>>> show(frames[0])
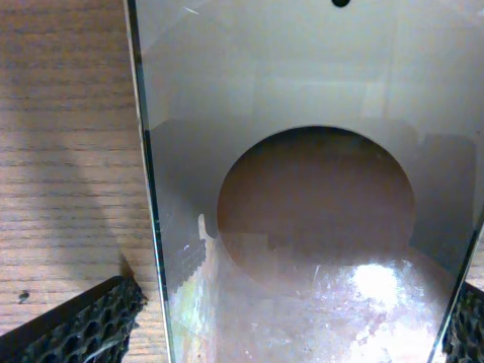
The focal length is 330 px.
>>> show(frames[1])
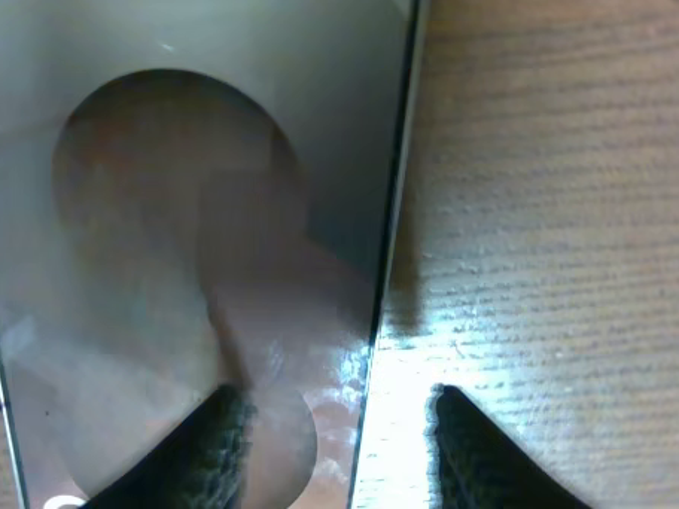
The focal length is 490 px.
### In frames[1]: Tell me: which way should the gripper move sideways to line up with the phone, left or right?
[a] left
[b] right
[a] left

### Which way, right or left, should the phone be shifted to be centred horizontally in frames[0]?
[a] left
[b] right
[a] left

